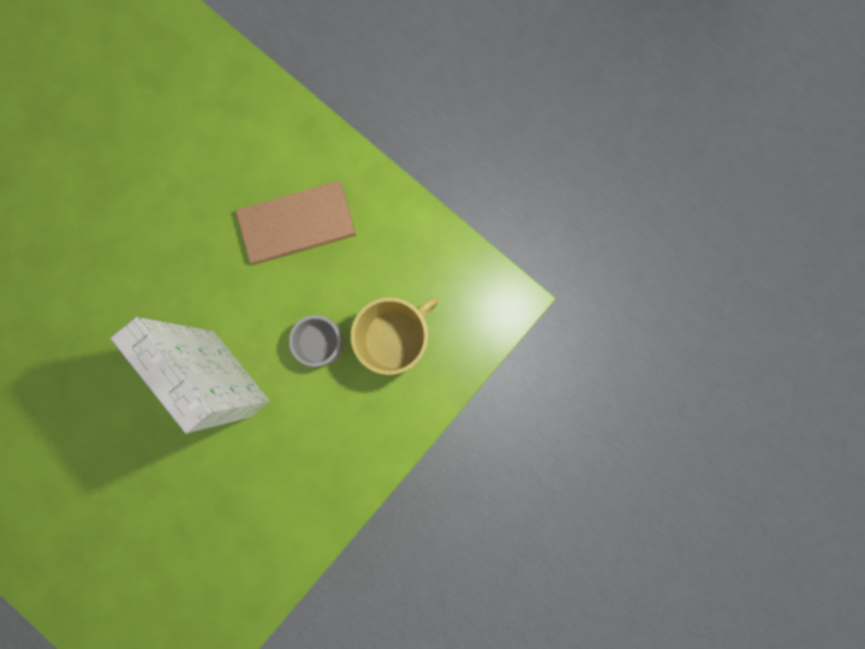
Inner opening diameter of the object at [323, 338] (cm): 6.2 cm
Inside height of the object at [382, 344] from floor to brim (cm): 9.3 cm
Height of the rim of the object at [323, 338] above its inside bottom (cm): 4.2 cm
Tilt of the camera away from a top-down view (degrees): 5°
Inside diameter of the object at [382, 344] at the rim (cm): 9.1 cm
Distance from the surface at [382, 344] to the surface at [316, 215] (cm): 21.0 cm
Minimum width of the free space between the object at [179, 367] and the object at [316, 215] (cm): 11.3 cm
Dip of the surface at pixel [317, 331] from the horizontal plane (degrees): 0°
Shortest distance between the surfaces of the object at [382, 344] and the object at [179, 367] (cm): 15.1 cm
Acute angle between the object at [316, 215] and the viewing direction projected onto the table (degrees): 74°
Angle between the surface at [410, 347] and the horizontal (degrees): 0°
